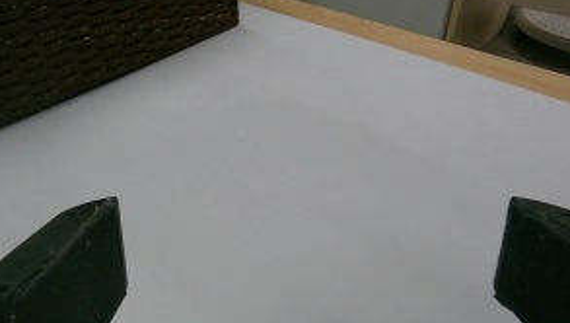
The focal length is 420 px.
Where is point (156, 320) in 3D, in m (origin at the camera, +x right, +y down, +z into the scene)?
(-0.074, 0.092, 0.236)

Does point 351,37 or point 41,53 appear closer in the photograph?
point 41,53

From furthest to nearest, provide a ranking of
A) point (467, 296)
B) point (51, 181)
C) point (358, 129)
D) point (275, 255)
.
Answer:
point (358, 129) > point (51, 181) > point (275, 255) > point (467, 296)

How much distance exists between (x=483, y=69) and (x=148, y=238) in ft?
1.328

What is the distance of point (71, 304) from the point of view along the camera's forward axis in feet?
0.233

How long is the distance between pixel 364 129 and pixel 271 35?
0.219 metres

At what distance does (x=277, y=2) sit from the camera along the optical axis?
64.9 cm

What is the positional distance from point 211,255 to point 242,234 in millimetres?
27

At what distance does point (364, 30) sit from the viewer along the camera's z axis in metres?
0.578

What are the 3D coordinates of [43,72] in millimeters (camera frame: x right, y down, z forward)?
(-228, -83, 396)

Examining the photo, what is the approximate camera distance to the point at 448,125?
1.231 feet

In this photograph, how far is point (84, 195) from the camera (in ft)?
1.046

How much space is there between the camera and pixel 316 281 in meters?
0.255

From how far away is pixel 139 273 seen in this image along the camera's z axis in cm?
26.1

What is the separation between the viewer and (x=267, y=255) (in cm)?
27.1

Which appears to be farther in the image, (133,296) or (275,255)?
(275,255)

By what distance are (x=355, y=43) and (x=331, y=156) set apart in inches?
8.38

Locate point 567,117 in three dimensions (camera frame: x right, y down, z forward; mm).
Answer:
(247, -38, 379)

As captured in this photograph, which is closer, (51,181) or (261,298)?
(261,298)

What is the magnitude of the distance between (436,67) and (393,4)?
119.9 centimetres

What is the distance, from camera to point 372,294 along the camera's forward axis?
9.71 inches

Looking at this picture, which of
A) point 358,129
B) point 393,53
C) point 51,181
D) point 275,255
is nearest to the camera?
point 275,255

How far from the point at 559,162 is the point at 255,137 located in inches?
9.53
